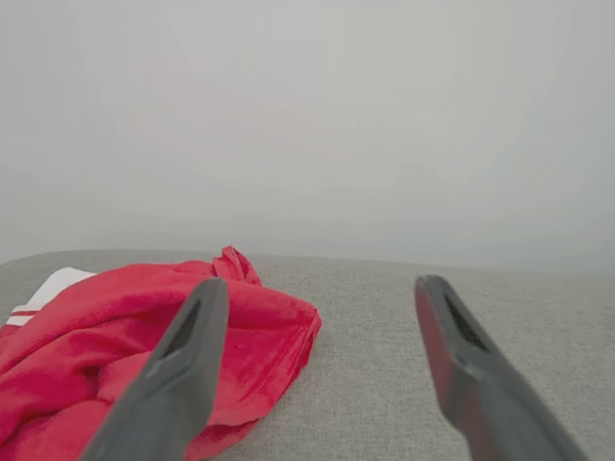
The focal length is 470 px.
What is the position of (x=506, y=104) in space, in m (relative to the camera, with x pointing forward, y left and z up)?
(0.525, -0.222, 0.141)

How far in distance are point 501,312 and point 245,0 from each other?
0.38 meters

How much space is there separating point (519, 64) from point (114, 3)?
431mm

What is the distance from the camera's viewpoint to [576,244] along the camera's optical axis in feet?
1.99

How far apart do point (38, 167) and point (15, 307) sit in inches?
9.89

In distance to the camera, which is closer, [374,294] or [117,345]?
[117,345]

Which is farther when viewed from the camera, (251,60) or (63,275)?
(251,60)

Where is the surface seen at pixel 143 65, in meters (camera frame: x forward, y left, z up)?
(0.519, 0.178, 0.179)

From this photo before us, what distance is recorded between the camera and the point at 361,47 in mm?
497

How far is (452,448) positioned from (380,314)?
0.415 feet

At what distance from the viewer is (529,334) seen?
1.169ft

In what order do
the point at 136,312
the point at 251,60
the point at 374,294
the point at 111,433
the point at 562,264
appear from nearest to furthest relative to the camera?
1. the point at 111,433
2. the point at 136,312
3. the point at 374,294
4. the point at 251,60
5. the point at 562,264

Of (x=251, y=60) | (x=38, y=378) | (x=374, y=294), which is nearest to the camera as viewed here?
(x=38, y=378)

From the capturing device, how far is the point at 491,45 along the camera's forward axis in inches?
19.51

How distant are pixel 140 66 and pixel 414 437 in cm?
45.5

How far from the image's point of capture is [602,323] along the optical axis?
0.37m

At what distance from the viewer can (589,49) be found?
497mm

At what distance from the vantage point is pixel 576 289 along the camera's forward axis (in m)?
0.42

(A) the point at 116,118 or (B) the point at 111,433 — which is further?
(A) the point at 116,118

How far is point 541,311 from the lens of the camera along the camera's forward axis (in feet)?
1.26

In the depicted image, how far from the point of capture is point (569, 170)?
1.841 ft

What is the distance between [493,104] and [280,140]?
0.24m

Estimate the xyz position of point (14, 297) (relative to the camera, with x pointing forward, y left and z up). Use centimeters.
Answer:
(41.2, 24.9, -5.7)
